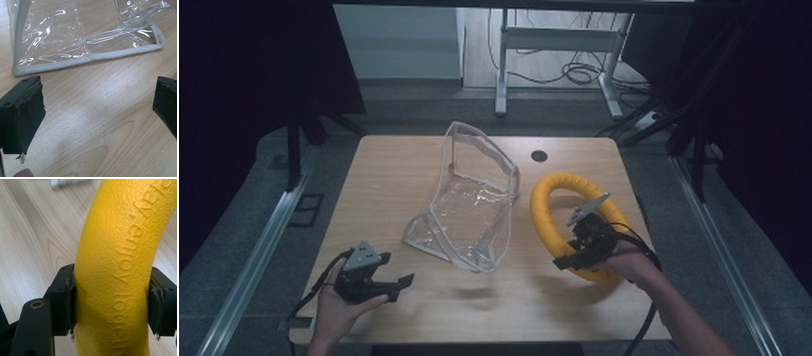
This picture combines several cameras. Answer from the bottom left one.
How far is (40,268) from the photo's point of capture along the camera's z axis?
0.218 metres

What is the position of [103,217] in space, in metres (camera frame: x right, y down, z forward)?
(0.006, -0.020, 0.062)

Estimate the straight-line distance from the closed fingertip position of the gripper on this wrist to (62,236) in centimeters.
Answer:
12.9

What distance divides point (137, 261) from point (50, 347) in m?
0.043

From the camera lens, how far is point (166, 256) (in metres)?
0.187

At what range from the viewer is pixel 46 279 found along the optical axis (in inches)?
8.39

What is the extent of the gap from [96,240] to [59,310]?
3.4cm

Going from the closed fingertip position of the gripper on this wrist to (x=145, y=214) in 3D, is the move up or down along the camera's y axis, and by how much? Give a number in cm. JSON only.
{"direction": "up", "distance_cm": 2.6}

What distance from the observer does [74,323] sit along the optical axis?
7.9cm

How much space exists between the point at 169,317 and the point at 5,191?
0.291 metres

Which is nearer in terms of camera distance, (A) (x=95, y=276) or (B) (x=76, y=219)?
(A) (x=95, y=276)

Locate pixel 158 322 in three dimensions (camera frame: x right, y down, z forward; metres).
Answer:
(0.031, 0.024, 0.069)

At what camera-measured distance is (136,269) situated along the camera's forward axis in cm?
6.3

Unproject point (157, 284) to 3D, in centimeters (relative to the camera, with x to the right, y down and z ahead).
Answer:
(3.2, 0.8, 7.4)

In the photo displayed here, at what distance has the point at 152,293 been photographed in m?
0.072

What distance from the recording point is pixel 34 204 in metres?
0.242

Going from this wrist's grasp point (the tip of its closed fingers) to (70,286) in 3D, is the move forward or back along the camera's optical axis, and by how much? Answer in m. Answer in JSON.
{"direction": "back", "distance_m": 0.037}

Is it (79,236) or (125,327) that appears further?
(79,236)

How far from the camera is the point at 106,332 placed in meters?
0.068

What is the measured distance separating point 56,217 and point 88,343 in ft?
0.632

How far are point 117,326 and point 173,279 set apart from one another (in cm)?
14.3

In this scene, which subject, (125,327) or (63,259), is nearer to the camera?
(125,327)

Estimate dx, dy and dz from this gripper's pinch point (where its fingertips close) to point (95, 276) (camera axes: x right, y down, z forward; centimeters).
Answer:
(-1.0, -0.3, -4.7)

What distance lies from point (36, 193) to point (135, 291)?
0.239m

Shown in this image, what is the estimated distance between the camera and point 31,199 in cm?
24.5
